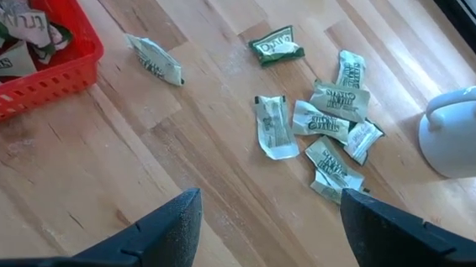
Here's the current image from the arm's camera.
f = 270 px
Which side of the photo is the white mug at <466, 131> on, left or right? Right.
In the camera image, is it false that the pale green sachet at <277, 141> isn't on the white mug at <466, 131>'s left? Yes.
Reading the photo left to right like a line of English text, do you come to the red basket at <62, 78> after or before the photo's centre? Before.
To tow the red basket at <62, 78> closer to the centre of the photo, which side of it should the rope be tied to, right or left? Right.
